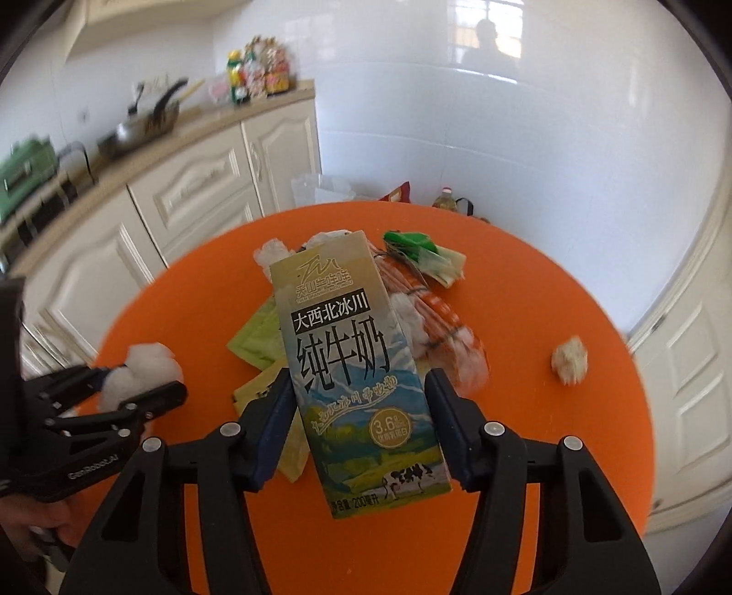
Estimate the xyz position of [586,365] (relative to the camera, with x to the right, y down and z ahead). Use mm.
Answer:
(173, 49, 159)

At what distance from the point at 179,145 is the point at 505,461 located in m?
0.800

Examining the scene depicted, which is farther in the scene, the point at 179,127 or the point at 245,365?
the point at 179,127

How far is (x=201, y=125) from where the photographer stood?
57.2 cm

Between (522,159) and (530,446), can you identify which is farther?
(522,159)

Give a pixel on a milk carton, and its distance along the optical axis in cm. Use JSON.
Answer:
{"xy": [352, 361], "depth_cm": 10.0}

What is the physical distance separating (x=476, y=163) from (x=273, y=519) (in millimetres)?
1053

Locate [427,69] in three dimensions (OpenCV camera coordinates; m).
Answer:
(0.221, -0.755, 0.669)

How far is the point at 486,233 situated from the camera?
29.5 centimetres

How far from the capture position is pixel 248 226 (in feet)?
1.071

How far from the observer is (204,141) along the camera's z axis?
1.926 ft

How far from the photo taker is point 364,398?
95 millimetres

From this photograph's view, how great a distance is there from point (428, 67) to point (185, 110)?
1.026 m

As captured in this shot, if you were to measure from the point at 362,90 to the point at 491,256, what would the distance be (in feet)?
2.971

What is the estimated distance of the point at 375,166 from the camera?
3.376 ft

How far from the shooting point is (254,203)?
0.864 meters

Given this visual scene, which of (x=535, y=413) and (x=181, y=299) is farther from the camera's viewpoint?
(x=181, y=299)

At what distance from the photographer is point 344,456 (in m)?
0.089
